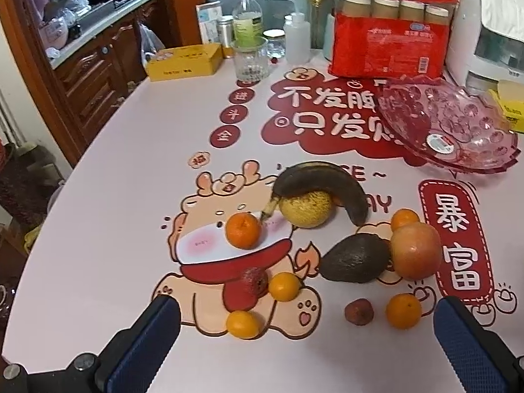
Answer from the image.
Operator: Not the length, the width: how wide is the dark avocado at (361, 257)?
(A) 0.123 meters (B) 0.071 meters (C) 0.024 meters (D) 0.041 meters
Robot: B
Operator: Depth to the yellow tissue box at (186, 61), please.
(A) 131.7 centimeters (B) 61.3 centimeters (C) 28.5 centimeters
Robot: B
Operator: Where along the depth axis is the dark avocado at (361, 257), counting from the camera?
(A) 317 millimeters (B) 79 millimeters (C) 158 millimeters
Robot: A
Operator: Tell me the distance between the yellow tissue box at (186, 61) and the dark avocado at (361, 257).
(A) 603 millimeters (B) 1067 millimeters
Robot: A
